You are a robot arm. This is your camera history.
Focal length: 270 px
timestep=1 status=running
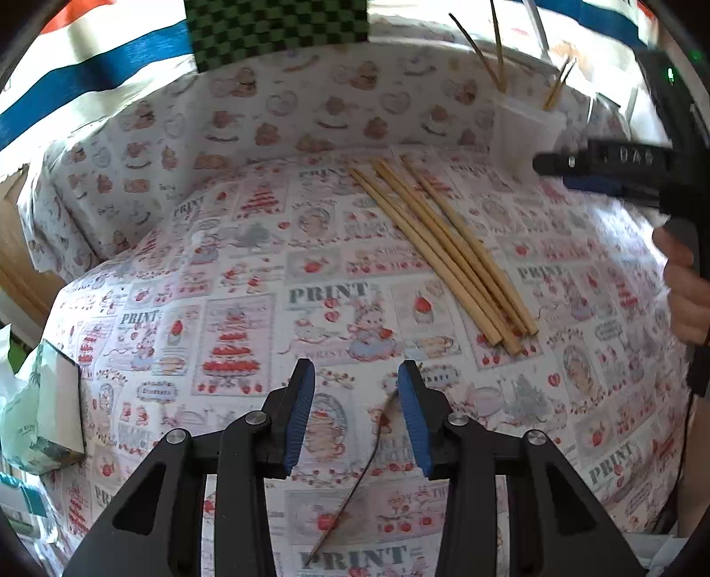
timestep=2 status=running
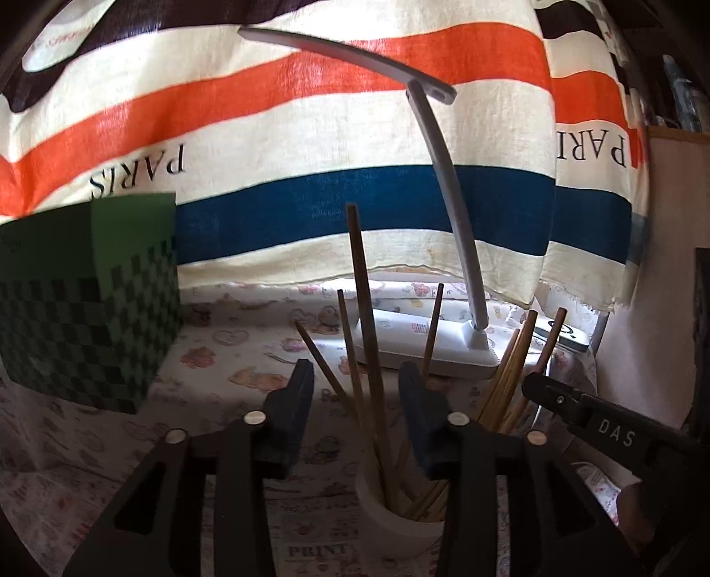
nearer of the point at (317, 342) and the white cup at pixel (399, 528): white cup at pixel (399, 528)
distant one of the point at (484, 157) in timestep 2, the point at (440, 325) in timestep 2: point at (440, 325) in timestep 2
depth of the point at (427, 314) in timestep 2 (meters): 0.304
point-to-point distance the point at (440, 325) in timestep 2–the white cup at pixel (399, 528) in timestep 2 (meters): 0.187
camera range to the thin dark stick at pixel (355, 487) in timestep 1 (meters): 0.114
